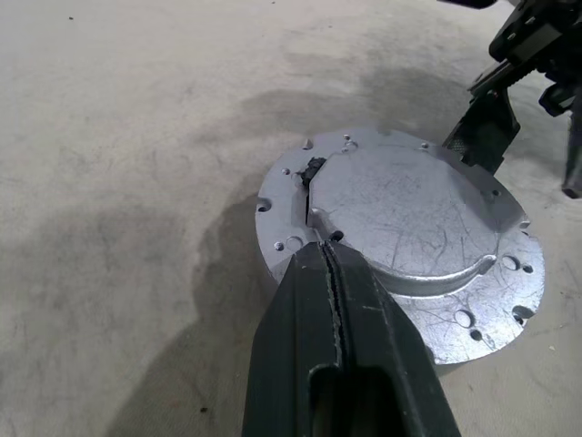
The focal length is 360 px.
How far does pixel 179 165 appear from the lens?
0.544 feet

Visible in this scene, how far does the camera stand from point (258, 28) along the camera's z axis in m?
0.267

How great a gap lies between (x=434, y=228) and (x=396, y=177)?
23mm

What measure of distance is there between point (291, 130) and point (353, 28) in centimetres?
15.4

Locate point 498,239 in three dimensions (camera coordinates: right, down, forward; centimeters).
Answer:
(6.6, 0.6, 11.3)

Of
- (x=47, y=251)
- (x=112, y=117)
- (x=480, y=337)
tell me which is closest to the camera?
(x=480, y=337)

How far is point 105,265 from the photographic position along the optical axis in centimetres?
12.9

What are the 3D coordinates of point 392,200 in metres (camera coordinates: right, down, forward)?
(0.033, -0.007, 0.117)

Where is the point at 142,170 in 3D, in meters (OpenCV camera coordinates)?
(-0.069, -0.023, 0.161)

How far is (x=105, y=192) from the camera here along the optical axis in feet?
0.494

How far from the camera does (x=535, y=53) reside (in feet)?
0.488

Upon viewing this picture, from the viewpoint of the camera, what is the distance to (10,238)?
13.2cm

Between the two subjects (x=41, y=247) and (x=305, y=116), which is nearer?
(x=41, y=247)

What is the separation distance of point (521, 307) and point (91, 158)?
0.590 feet

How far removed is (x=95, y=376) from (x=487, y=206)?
13.9cm

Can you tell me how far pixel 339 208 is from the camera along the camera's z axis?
0.114 m

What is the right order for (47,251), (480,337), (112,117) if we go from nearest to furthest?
(480,337) < (47,251) < (112,117)

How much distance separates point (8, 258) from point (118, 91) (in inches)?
4.44

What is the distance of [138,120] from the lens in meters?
0.184

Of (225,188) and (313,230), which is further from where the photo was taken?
(225,188)

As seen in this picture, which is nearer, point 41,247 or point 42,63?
point 41,247

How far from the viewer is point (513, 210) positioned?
0.404 feet

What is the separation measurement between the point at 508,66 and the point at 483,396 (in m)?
0.139
